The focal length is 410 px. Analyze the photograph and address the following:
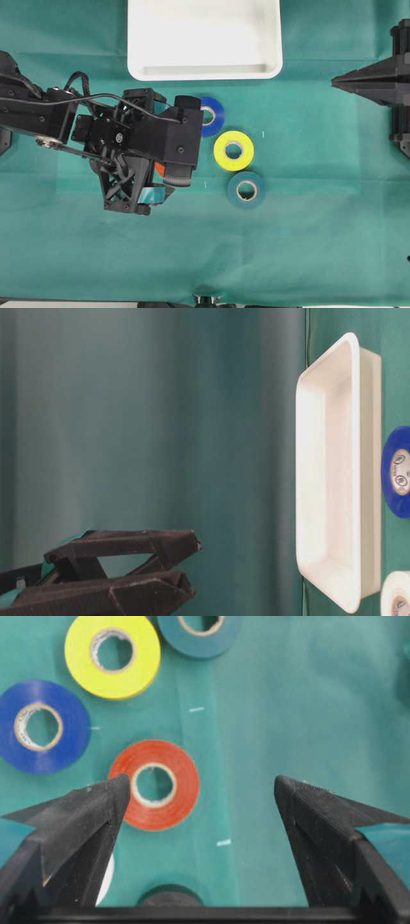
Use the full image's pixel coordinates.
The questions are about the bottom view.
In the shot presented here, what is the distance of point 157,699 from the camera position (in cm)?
35.6

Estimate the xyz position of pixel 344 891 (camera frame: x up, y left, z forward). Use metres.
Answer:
(-0.034, -0.040, 0.110)

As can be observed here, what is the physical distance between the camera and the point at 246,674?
1.198ft

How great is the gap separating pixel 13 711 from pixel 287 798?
0.267 metres

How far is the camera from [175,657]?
1.163 ft

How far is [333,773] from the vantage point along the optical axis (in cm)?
37.7

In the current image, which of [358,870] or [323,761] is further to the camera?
[323,761]

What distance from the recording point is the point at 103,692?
332 mm

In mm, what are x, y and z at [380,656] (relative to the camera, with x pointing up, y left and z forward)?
(103, -169, 377)

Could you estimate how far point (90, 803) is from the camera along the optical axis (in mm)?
113

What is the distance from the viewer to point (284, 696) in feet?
1.213

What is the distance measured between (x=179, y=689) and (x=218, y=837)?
0.445ft

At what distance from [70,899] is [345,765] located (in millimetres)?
316

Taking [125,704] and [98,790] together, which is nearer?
[98,790]

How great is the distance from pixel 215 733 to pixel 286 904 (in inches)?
6.74

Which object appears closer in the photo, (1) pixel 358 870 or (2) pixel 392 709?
(1) pixel 358 870

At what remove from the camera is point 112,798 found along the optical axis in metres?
0.132
